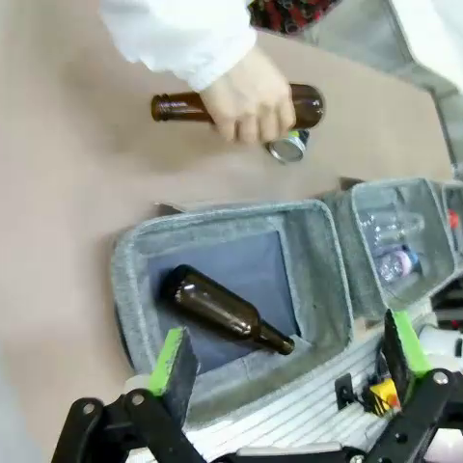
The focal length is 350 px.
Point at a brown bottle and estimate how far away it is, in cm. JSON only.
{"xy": [190, 291], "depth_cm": 36.8}
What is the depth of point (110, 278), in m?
0.361
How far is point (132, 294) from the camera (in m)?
0.304
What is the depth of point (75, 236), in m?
0.340
